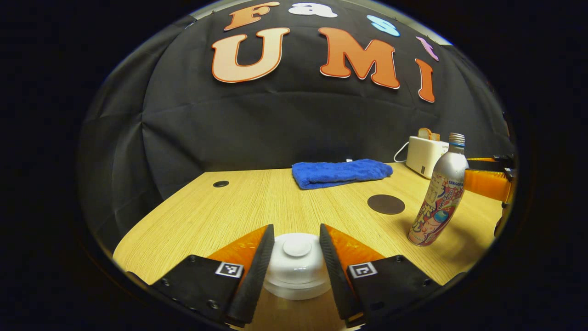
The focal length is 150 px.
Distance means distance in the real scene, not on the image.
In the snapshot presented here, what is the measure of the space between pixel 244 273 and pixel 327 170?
0.410 metres

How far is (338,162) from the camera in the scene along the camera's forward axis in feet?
1.919

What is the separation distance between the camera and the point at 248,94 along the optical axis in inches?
16.97

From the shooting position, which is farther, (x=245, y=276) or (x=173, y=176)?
(x=173, y=176)

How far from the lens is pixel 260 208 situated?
0.314m

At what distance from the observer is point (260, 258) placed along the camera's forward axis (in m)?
0.089

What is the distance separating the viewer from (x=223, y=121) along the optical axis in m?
0.462

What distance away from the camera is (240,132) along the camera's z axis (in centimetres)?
49.2

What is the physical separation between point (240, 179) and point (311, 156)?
28.2 centimetres

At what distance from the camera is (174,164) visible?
1.558 ft

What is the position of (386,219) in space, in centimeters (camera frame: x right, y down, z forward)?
(18.4, 11.3, 23.5)

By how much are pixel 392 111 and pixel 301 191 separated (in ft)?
1.771

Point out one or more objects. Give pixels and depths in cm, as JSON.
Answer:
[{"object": "teacup lid", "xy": [296, 252], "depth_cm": 11.1}]

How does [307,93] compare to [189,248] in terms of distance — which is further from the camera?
[307,93]

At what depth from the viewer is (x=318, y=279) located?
0.304ft

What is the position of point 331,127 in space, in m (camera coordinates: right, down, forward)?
(0.139, -0.174, 0.509)

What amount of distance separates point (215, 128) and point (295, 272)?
1.784 ft

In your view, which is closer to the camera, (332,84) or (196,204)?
(196,204)
